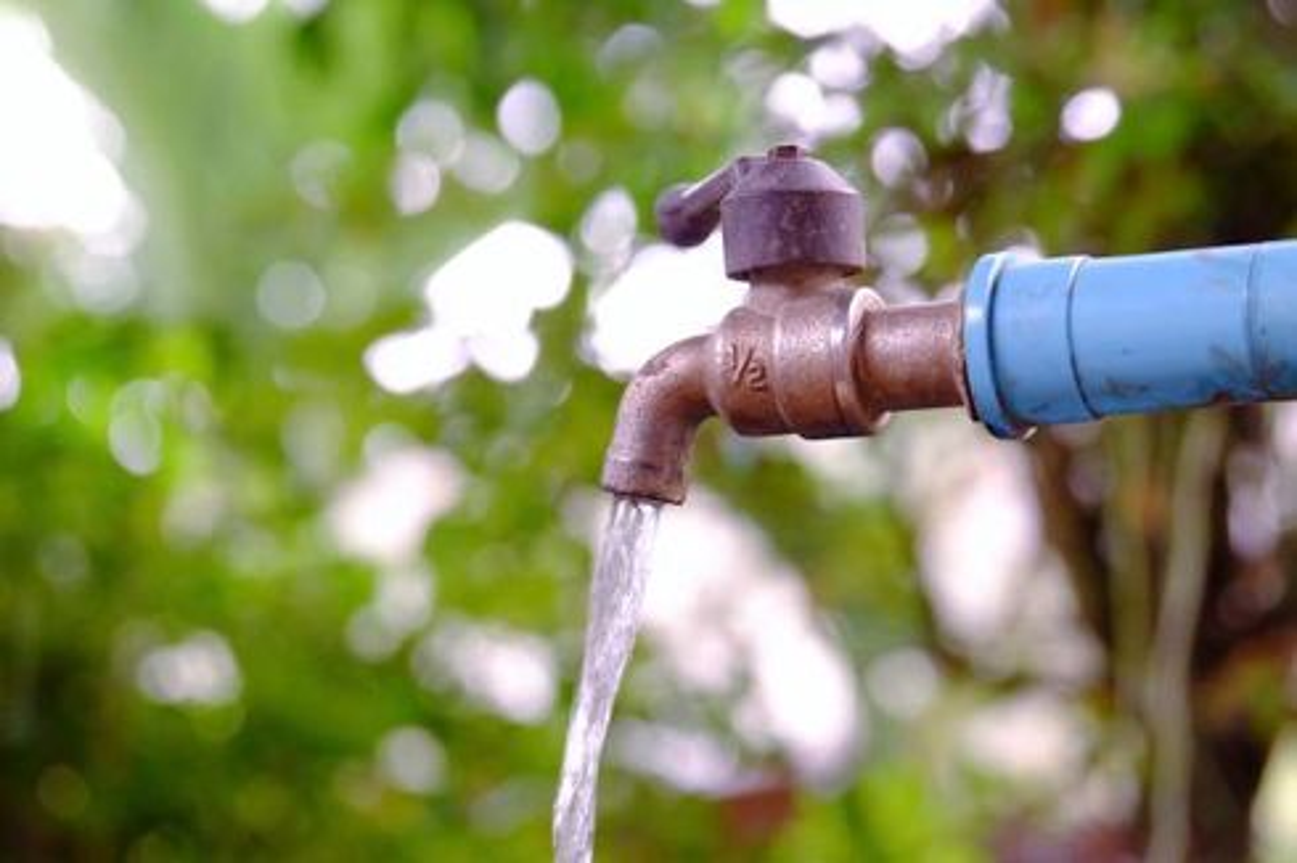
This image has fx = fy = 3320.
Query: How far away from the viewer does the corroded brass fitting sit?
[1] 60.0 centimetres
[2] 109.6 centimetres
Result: 1
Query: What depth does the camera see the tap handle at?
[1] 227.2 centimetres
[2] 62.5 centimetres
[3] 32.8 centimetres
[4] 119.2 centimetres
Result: 2
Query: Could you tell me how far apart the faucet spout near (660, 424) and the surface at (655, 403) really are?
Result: 0.4 centimetres
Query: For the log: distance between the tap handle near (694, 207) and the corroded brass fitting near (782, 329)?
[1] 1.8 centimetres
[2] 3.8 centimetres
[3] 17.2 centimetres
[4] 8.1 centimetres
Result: 2
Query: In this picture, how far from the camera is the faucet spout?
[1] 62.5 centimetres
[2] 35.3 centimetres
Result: 1
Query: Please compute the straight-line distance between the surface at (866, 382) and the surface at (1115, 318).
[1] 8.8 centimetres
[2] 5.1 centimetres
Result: 2
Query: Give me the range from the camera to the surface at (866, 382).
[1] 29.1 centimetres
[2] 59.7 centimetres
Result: 2
